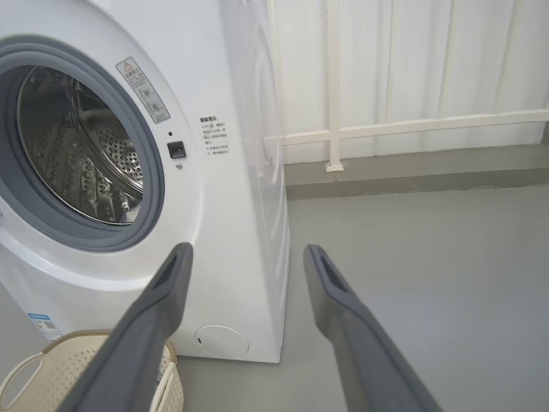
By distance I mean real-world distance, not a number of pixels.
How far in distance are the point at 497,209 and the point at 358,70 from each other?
0.642 metres

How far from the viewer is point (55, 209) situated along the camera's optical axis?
1.597 ft

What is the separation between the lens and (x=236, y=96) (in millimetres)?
312

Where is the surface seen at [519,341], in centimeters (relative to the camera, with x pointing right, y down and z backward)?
(46.7, 26.0, -56.8)

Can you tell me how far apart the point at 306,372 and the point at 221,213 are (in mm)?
379

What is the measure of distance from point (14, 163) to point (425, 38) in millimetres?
1193

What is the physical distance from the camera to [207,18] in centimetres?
26.8

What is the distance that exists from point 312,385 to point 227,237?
34.5cm

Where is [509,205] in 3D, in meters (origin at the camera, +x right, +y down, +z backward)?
(0.751, -0.003, -0.967)

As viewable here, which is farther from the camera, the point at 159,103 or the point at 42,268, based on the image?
the point at 42,268

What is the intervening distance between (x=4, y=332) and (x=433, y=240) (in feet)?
4.073

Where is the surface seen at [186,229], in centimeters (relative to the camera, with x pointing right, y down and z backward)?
(-13.8, 3.7, -42.6)

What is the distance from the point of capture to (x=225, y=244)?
41.1 centimetres

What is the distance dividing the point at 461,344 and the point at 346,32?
943 millimetres

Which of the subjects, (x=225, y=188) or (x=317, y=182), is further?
(x=317, y=182)

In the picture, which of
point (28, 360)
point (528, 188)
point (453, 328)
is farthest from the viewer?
point (528, 188)

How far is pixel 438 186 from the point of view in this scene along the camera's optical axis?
1.114 metres

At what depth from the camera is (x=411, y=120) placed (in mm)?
1103

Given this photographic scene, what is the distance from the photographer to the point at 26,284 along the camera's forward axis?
1.657 ft

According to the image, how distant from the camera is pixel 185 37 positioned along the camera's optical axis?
0.278 m

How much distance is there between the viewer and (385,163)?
47.37 inches

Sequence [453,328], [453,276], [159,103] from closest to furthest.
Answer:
[159,103], [453,328], [453,276]
